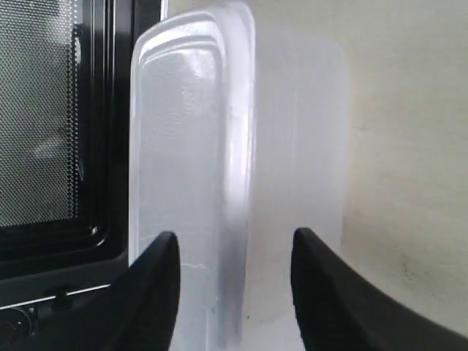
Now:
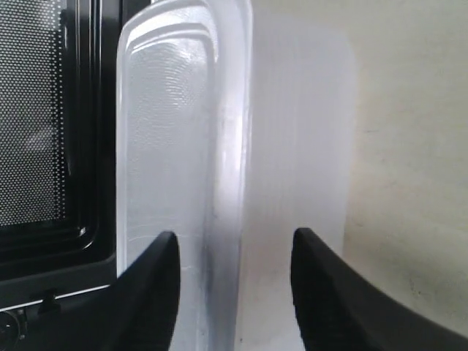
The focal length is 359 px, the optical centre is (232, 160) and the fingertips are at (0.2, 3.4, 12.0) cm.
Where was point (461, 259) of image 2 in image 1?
[448, 242]
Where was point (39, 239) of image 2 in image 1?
[51, 238]
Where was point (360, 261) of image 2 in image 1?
[358, 247]
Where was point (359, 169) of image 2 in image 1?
[353, 163]
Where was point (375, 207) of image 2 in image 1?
[370, 197]
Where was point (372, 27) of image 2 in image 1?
[363, 36]
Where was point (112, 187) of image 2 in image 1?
[125, 188]
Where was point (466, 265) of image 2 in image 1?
[452, 247]
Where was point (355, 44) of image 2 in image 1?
[348, 52]
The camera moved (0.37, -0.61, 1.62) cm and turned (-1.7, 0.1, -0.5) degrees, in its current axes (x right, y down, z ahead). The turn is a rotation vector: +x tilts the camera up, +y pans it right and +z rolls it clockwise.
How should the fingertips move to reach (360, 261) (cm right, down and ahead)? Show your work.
Same point in image 1: (358, 247)
Lens distortion: small
Corrected for the turn = (358, 247) rotated by (1.7, -0.1, 0.5) degrees = (356, 237)
Parallax in y = 237 - 261 = -24 px
Pixels from centre = 237 - 160 = 77 px
Depth = (focal length * move down - pixels from centre * move ahead) / parallax = (359 * (-0.61) - 77 * 1.62) / (-24) = (-218.99 - 124.74) / (-24) = -343.73 / (-24) = 14.3 cm
Right of the camera = (x - centre x) * depth / focal length = (360 - 232) * 14.3 / 359 = 5.1 cm
Down from the camera = (y - centre y) * depth / focal length = (261 - 160) * 14.3 / 359 = 4.0 cm
Offset = (right, down, depth) - fingertips = (5.1, 4.0, 14.3) - (0.2, 3.4, 12.0) = (4.9, 0.6, 2.3) cm
Is that point where the fingertips would close? no
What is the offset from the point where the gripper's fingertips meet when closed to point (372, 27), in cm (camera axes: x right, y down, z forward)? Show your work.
Same point in image 1: (363, 36)
Lens distortion: small
Corrected for the turn = (363, 36) rotated by (1.7, -0.1, 0.5) degrees = (365, 25)
Parallax in x = 365 - 372 = -7 px, too small to triangulate
Depth: about 14.0 cm
Right of the camera = (x - centre x) * depth / focal length = (372 - 232) * 14.0 / 359 = 5.5 cm
Down from the camera = (y - centre y) * depth / focal length = (27 - 160) * 14.0 / 359 = -5.2 cm
Offset = (right, down, depth) - fingertips = (5.5, -5.2, 14.0) - (0.2, 3.4, 12.0) = (5.3, -8.6, 2.0) cm
Is that point where the fingertips would close? no
